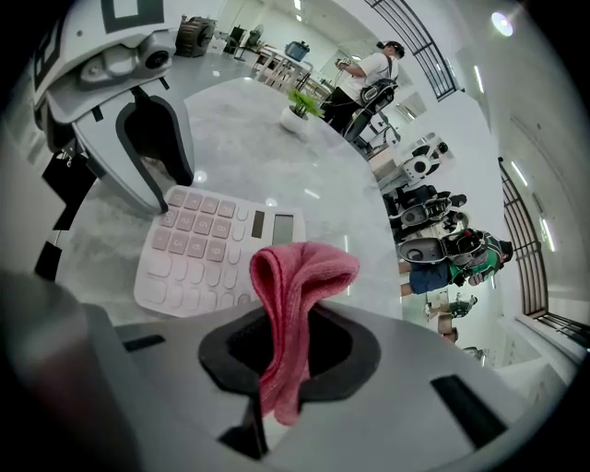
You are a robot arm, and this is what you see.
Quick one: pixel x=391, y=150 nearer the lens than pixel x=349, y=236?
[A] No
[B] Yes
A
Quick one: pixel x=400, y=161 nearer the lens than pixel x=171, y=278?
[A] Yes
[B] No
B
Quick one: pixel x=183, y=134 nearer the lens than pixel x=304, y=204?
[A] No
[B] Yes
B
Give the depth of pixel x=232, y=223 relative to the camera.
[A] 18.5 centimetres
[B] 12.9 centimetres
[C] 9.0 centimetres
B
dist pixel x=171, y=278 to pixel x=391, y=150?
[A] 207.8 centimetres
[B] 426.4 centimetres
B
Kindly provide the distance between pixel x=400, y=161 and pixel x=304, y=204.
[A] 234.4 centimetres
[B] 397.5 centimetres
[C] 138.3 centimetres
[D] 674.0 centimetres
B
